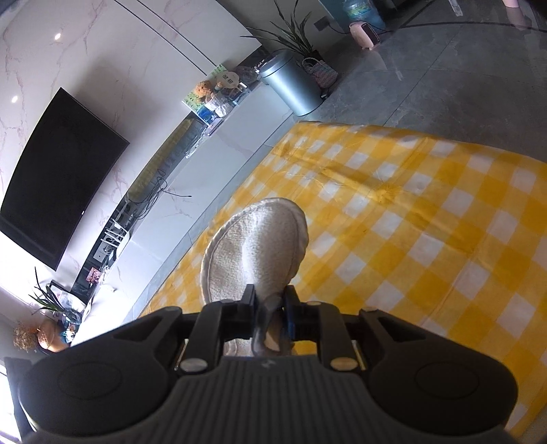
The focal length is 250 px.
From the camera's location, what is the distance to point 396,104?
3.241ft

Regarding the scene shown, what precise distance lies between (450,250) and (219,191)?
1.598 m

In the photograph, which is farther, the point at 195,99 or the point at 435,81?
the point at 195,99

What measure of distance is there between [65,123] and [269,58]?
145.6cm

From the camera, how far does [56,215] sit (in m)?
1.369

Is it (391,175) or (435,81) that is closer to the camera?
(391,175)

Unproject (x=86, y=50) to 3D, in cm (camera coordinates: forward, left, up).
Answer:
(107.3, 125.3, 123.1)

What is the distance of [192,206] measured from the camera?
1.644 metres

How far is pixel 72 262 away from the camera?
164.3 cm

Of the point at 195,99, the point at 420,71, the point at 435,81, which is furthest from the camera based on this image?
the point at 195,99

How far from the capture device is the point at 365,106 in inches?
44.80

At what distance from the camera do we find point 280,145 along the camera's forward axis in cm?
53.1

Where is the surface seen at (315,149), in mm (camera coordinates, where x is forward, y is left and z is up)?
(426, -79, 141)

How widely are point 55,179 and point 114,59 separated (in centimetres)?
91.1

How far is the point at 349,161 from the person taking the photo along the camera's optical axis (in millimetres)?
351

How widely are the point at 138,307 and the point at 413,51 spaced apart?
254.3 cm

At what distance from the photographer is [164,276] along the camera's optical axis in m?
1.604

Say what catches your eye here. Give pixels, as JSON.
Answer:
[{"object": "mitt", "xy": [259, 246]}]
